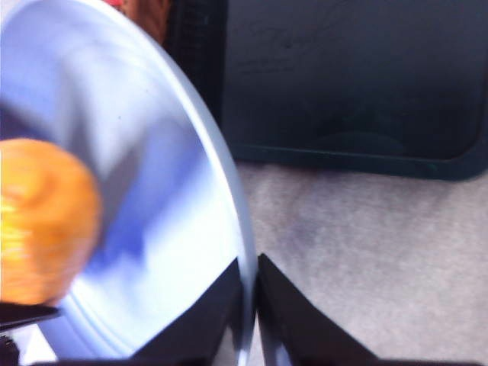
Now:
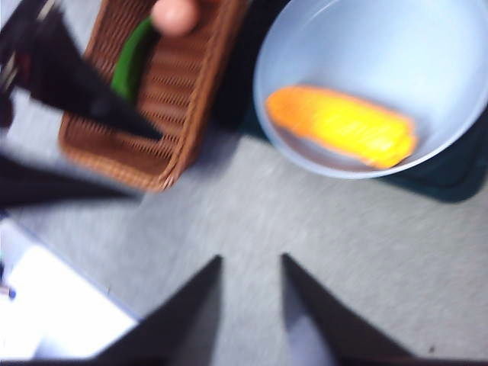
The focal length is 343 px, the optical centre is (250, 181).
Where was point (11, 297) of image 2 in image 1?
out of view
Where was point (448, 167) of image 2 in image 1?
[450, 126]
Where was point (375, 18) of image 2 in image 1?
out of view
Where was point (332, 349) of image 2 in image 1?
on the gripper
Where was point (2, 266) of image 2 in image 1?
[18, 350]
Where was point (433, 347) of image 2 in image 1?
out of view
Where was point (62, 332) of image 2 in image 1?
out of view
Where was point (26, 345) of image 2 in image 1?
out of view
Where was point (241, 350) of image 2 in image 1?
out of view
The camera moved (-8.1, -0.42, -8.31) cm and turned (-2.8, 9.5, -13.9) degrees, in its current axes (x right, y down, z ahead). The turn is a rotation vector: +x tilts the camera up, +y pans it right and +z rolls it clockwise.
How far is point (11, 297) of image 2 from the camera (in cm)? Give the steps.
Same point in image 1: out of view, so can't triangulate
Estimated depth ~ 49.5 cm
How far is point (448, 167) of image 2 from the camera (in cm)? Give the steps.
Same point in image 1: (450, 126)
Lens distortion: small
Corrected for the turn = (450, 126) rotated by (2.8, -9.5, 13.9) degrees = (390, 153)
Parallax in x = 390 - 448 = -58 px
Pixels from centre = 390 - 250 = 140 px
Depth = (focal length * move right - pixels from centre * move ahead) / parallax = (343 * (-8.1) - 140 * (-8.31)) / (-58) = (-2778.3 - (-1163.4)) / (-58) = -1614.9 / (-58) = 27.8 cm
